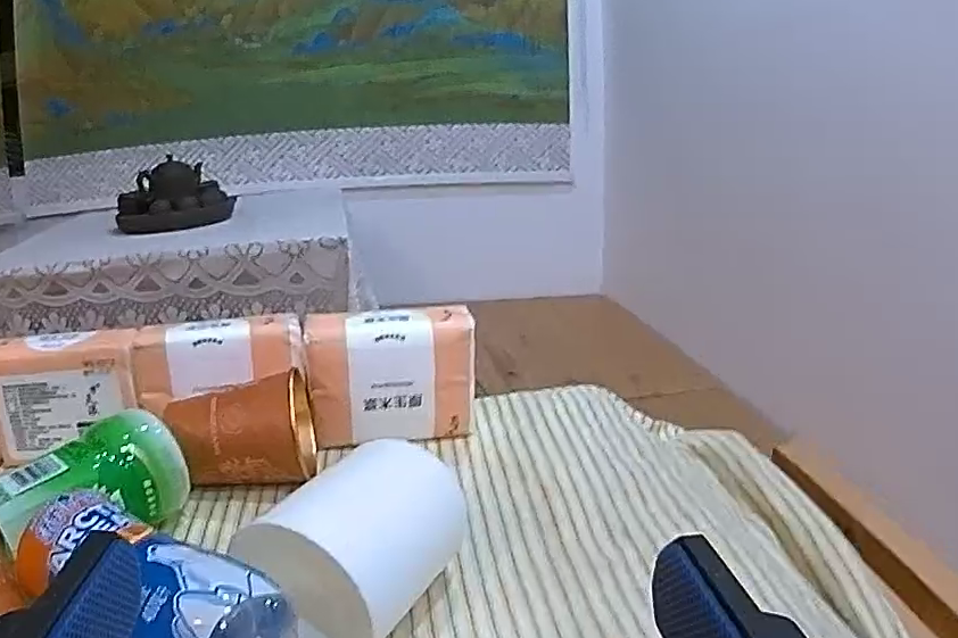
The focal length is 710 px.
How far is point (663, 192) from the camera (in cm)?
148.0
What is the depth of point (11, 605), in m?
0.248
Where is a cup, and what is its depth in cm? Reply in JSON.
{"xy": [254, 431], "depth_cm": 39.7}
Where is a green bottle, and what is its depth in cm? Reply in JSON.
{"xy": [127, 457], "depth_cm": 35.0}
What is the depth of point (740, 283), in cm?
121.6
